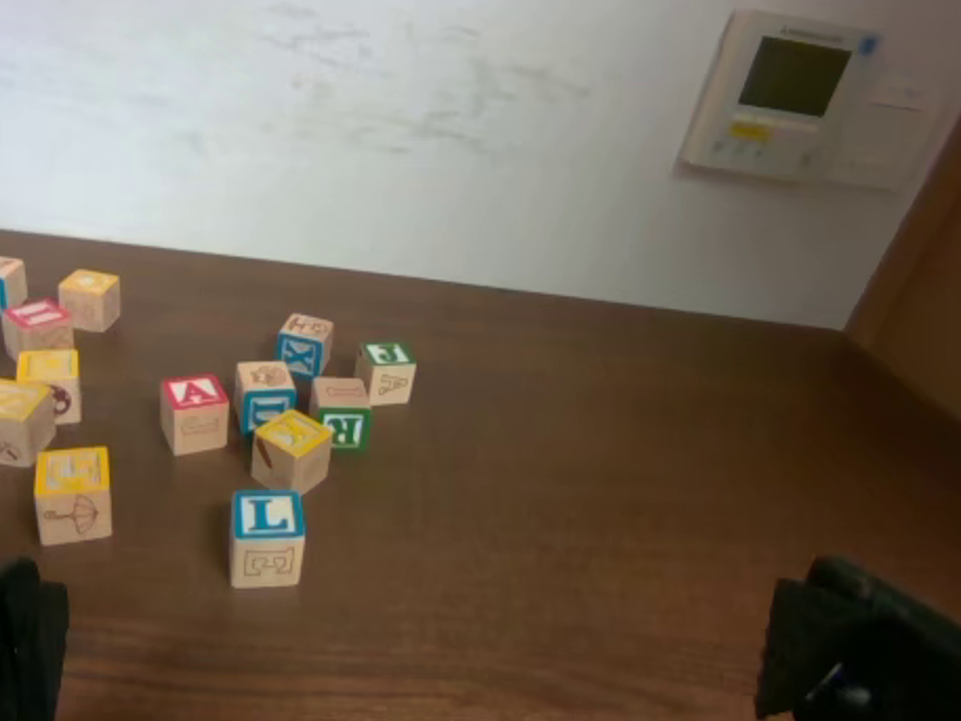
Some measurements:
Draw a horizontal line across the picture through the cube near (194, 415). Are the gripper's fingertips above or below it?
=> Below.
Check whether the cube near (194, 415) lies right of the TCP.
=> No.
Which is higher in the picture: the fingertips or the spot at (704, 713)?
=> The fingertips.
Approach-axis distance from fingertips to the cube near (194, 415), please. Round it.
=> 0.25 m forward.
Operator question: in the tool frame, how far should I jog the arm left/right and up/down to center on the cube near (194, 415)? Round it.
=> 0.10 m left, 0.11 m down.
